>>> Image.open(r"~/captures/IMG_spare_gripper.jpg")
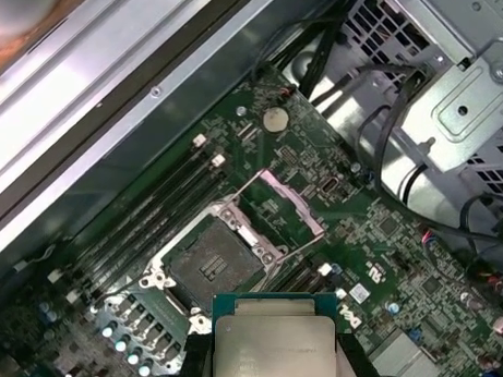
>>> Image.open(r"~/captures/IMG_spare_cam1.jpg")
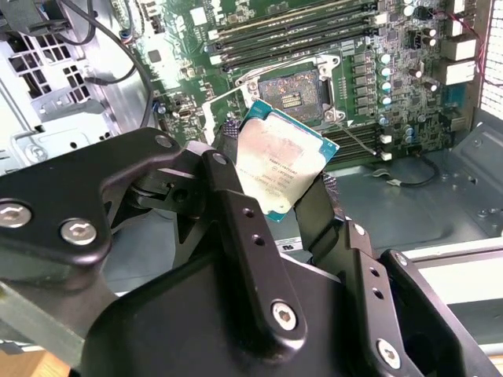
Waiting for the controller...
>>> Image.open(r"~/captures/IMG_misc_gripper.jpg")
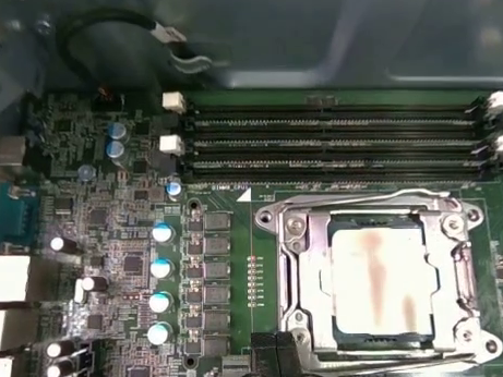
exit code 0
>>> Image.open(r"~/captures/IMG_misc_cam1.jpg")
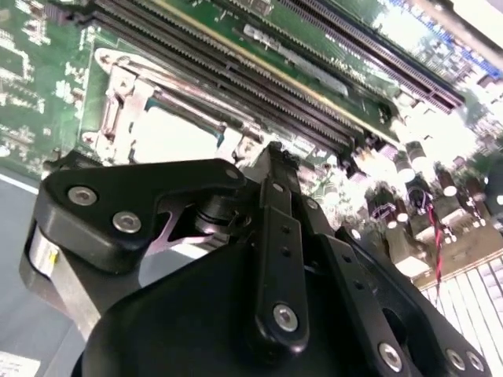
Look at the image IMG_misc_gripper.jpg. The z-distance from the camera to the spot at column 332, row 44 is 17.9 cm.
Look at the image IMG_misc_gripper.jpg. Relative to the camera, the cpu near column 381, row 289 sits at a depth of 18.0 cm.
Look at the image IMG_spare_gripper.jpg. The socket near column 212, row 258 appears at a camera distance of 33.6 cm.
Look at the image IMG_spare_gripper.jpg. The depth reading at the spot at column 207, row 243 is 33.6 cm.
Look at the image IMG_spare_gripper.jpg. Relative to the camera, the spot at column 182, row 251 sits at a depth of 33.5 cm.
